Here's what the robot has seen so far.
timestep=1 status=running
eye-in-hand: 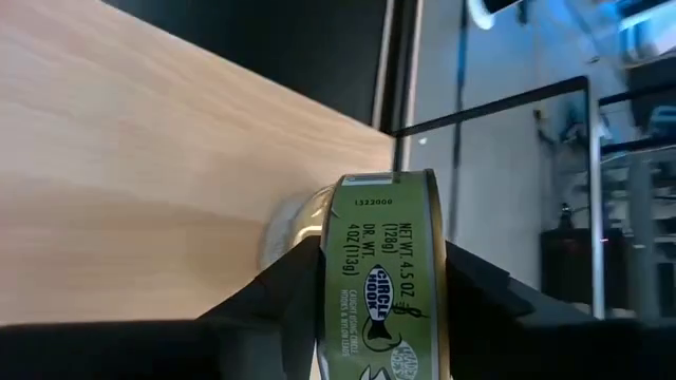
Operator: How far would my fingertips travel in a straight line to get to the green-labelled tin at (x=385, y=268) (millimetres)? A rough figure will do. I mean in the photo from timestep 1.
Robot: 27 millimeters
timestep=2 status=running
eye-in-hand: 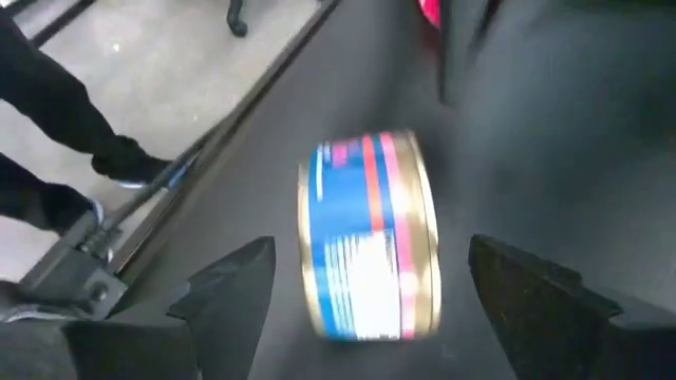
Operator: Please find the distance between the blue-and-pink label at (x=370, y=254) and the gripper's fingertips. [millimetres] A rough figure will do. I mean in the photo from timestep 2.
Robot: 3 millimeters
